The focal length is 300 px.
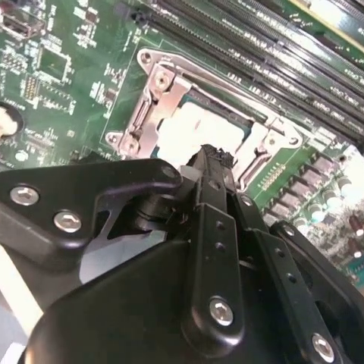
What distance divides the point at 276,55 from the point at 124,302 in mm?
134

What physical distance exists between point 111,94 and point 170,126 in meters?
0.04

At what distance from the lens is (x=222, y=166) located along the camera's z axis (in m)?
0.14

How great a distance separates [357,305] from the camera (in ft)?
0.28

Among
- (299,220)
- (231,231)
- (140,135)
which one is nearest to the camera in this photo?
(231,231)

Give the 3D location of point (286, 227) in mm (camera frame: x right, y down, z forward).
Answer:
(42, 18, 119)

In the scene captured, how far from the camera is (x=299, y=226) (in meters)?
0.20

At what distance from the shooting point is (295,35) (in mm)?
139

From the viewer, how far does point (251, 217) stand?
0.374 feet

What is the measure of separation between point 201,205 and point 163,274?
0.03 metres

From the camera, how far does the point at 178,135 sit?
0.17 meters

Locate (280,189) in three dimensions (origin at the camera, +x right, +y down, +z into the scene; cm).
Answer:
(6.4, 0.5, 19.4)

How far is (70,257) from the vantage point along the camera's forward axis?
68mm

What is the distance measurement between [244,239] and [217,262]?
1.22 inches

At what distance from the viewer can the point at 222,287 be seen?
68mm

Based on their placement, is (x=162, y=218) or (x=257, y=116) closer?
(x=162, y=218)

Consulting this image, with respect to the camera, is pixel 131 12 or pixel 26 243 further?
pixel 131 12

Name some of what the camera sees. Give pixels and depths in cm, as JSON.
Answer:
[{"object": "silvery cpu cover", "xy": [148, 102], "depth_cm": 16.6}]
